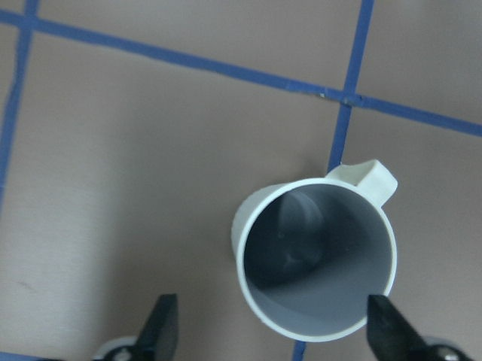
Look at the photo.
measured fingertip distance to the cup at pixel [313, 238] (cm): 11.7
